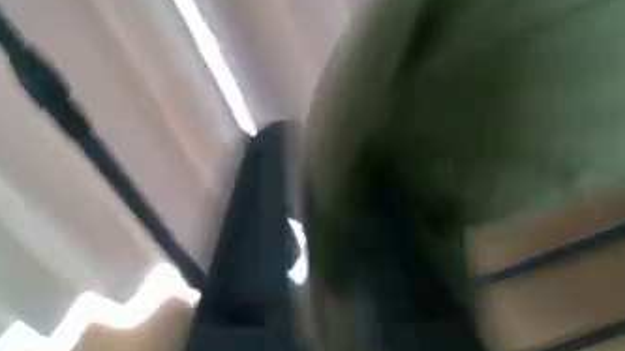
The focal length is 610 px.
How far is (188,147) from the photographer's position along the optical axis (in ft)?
3.294

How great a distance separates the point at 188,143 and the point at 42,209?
27.7 cm

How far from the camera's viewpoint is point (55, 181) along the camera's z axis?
97.9 cm

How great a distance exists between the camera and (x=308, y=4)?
0.837 meters

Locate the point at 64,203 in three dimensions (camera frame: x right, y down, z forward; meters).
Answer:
(-0.422, 0.047, 1.019)

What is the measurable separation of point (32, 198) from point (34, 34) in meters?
0.328

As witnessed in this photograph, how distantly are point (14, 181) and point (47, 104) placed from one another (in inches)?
20.82

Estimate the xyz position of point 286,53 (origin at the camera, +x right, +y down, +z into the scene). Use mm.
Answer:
(-40, -179, 897)

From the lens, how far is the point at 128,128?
926 mm

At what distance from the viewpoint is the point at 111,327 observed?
127.7 cm

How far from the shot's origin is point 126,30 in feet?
2.656

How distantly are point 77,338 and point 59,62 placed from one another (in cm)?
71.2

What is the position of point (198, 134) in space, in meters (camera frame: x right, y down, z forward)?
(-0.181, -0.066, 0.957)

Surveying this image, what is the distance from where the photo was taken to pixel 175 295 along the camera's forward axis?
1286mm

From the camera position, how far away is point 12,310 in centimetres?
120.7

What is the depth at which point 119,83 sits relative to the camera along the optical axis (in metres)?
0.872

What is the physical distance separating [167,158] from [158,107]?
10.4cm
